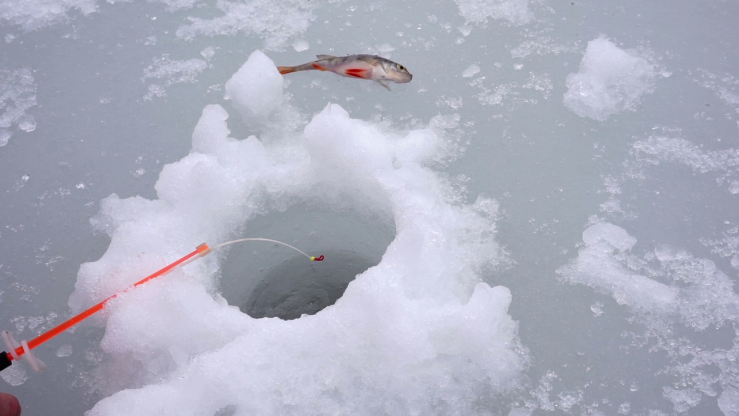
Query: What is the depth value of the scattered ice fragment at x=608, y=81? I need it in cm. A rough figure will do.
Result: 73 cm
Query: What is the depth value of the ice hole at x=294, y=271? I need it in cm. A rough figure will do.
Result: 73 cm
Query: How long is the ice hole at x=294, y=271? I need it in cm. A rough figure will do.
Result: 14 cm
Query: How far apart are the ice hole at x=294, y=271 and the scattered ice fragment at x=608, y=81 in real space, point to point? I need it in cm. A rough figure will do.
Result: 28 cm
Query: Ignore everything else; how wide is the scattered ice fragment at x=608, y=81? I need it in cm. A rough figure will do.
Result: 7 cm
